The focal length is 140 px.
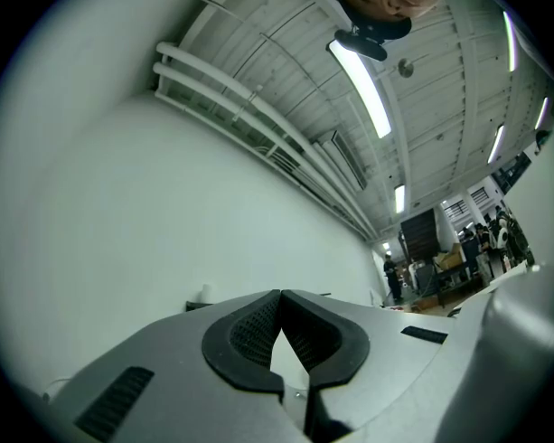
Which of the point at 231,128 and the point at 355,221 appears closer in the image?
the point at 231,128

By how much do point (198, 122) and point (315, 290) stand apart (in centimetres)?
201.5

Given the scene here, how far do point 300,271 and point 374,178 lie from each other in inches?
83.83

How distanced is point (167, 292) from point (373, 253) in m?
5.250

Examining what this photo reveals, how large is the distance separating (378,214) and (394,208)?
438 mm

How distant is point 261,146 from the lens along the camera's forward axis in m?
1.413

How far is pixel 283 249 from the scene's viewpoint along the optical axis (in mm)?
1163

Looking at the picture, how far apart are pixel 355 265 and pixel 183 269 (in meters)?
2.819

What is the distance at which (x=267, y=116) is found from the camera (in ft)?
3.809

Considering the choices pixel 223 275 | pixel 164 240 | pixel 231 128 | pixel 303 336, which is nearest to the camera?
pixel 303 336

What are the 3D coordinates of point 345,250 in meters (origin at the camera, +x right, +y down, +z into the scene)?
(1.239, 0.527, 2.289)

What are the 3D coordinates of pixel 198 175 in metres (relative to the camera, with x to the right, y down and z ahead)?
(-0.550, -0.323, 0.856)

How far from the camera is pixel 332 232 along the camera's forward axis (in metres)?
2.136

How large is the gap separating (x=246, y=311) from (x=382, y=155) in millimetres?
2477

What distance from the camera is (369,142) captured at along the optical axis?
1.443m

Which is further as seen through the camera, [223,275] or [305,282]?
[305,282]

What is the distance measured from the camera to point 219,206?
0.886 meters

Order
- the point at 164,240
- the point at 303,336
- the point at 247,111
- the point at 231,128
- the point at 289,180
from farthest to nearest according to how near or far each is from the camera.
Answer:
the point at 289,180
the point at 231,128
the point at 247,111
the point at 164,240
the point at 303,336

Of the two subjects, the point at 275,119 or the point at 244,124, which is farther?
the point at 244,124

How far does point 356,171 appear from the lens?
5.966ft

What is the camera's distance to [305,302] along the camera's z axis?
3.26 inches

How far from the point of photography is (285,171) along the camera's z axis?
5.371 ft

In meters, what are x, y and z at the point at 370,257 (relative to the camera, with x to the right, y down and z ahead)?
(2.894, 1.100, 3.712)
